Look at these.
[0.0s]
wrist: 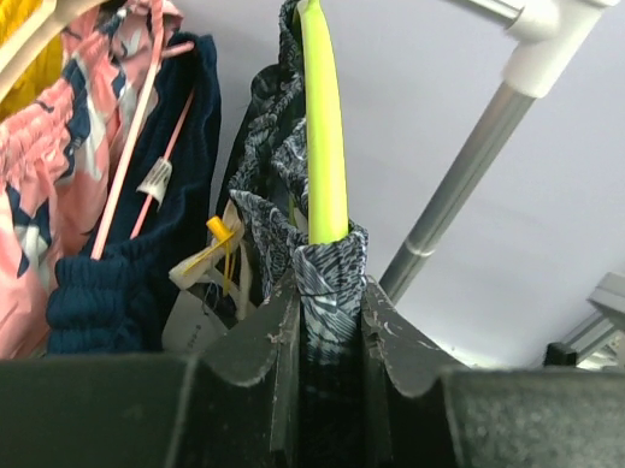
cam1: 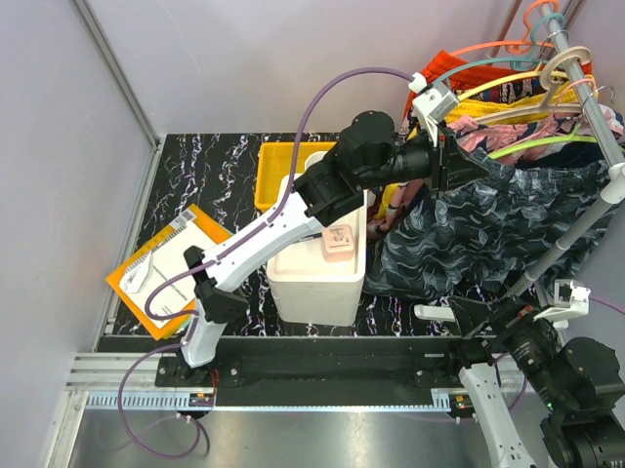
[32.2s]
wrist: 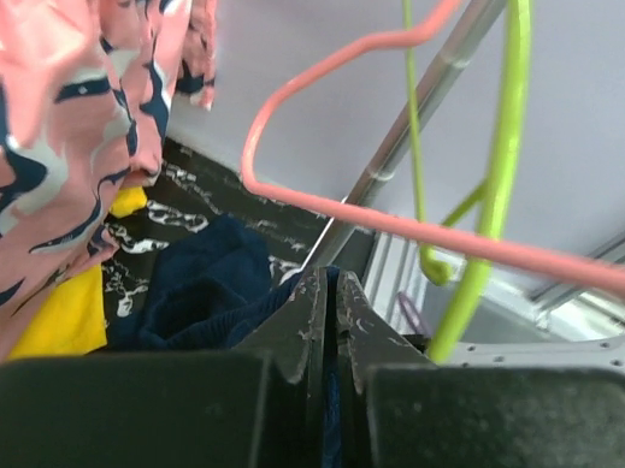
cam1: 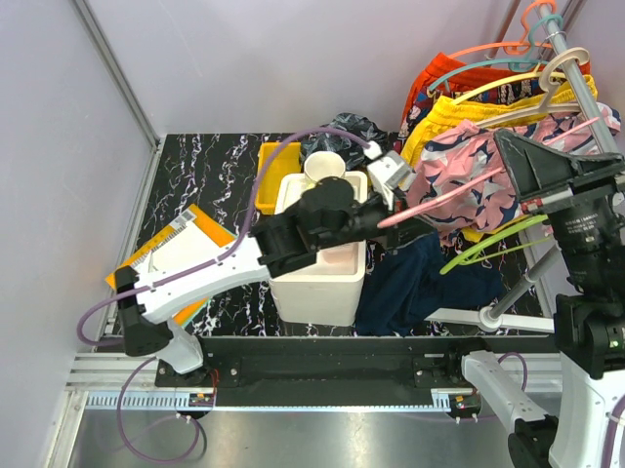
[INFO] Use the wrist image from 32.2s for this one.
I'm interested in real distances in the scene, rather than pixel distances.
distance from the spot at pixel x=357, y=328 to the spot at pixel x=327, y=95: 57.1 cm
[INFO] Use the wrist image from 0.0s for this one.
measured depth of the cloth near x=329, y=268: 10.8 cm
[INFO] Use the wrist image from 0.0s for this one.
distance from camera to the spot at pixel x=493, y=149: 26.0 cm
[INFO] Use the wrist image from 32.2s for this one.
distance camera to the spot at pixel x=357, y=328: 9.3 cm
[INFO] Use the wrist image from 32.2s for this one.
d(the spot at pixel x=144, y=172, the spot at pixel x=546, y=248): 56.8 cm
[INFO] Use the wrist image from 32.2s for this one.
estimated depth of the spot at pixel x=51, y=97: 25.4 cm
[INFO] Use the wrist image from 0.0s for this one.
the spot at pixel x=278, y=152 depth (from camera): 17.3 cm
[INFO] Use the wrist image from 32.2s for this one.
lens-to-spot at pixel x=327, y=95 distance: 62.6 cm
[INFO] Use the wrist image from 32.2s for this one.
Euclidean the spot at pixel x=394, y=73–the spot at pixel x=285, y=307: 52.2 cm
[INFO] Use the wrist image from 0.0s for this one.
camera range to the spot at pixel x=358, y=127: 52.7 cm
